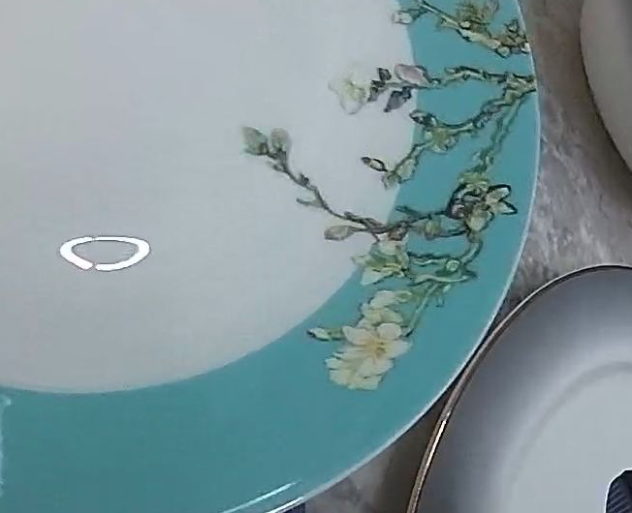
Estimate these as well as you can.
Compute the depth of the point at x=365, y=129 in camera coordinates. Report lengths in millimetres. 175 mm.
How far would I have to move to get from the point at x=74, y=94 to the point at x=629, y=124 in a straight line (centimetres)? 20.3 cm.
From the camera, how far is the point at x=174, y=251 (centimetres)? 13.9 cm.
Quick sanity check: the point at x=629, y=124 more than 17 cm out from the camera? Yep.
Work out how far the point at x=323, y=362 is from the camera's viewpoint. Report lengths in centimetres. 13.0 cm.
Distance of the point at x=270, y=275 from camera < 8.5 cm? Nope.
